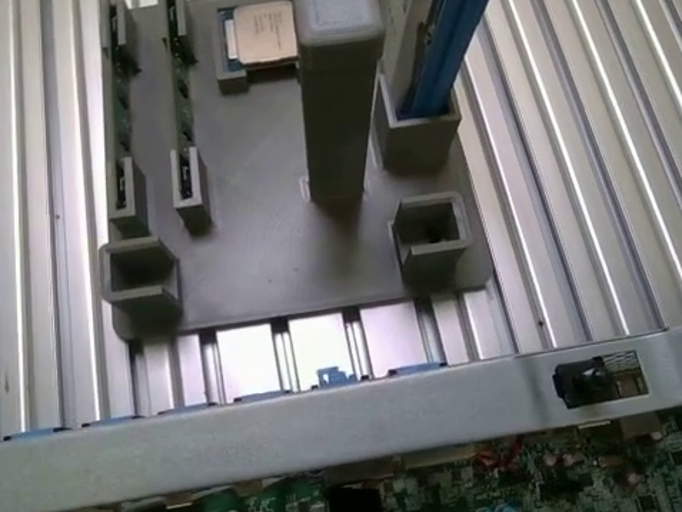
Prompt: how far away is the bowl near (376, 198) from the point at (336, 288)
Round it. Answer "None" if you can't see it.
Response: None

